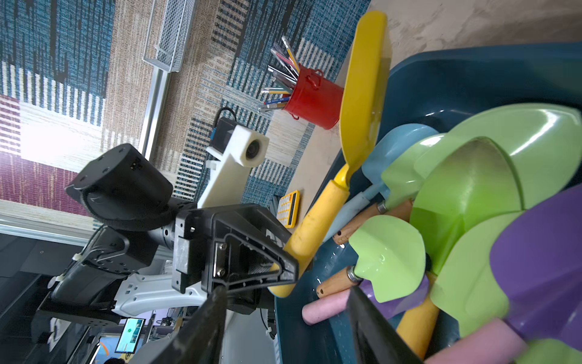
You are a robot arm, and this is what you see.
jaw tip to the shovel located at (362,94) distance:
0.117 metres.
